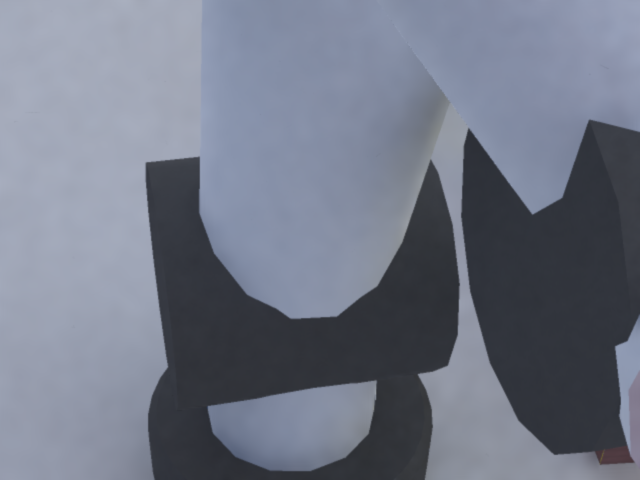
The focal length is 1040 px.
(1) Quick one: depth of the spot at pixel (327, 338)? Use inches.
Solution: 14.6 inches
(2) Quick one: depth of the spot at pixel (14, 284)? Use inches.
Solution: 22.3 inches
(3) Quick one: depth of the spot at pixel (584, 323)? Use inches.
Solution: 8.8 inches
(4) Quick one: depth of the spot at pixel (253, 434)? Use inches.
Solution: 16.5 inches
(5) Quick one: depth of the spot at pixel (360, 118)? Use inches.
Solution: 10.5 inches
